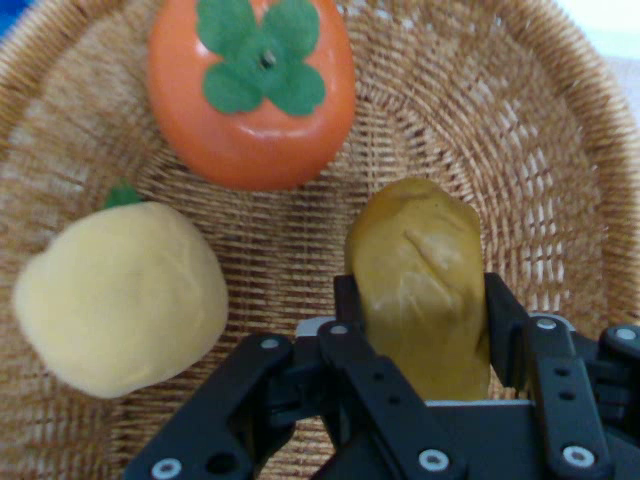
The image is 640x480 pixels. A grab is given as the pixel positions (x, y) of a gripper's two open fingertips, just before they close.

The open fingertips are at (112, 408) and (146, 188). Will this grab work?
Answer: Yes

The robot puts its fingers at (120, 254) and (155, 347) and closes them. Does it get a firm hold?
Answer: No

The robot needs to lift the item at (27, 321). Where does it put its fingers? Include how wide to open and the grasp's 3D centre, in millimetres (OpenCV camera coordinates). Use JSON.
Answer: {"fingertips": [[35, 358], [229, 251]], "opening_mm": 90, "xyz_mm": [-77, 27, 248]}

